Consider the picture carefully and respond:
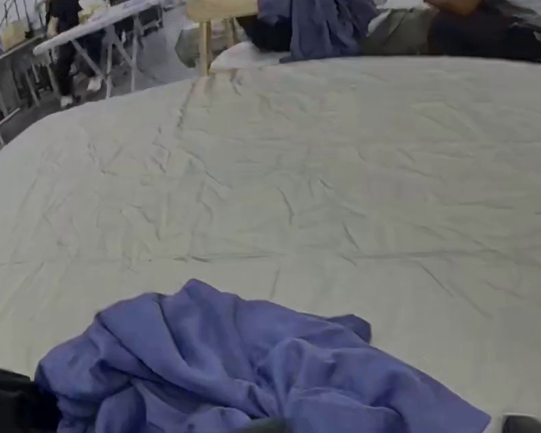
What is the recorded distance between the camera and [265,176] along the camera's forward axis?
1.777 feet

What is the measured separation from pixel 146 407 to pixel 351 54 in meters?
1.065

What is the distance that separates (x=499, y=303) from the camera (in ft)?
0.952

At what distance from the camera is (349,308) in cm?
33.2

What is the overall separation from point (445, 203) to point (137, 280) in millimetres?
366

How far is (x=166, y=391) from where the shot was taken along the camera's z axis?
0.272m

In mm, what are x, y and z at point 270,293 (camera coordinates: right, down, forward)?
(-2, 73, 370)

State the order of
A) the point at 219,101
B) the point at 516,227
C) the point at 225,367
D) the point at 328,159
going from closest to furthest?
the point at 225,367 → the point at 516,227 → the point at 328,159 → the point at 219,101

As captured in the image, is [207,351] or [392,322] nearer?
[207,351]

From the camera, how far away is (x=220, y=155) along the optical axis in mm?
623

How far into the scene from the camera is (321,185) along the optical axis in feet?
1.624

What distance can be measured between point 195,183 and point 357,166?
9.18 inches

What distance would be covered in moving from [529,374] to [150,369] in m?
0.291

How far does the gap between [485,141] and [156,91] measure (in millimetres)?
858

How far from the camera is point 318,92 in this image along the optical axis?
0.773m

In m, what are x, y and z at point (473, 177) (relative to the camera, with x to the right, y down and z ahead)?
(0.255, -0.055, 0.445)

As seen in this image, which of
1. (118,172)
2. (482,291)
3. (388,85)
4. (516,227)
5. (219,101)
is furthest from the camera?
(219,101)

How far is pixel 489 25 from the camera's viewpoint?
1.095 metres

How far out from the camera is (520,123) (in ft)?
1.782

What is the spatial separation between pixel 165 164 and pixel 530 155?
1.872 feet

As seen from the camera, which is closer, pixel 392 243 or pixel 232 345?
pixel 232 345

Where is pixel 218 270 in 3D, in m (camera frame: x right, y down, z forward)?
(-0.057, 0.055, 0.412)

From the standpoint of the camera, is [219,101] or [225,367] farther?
[219,101]
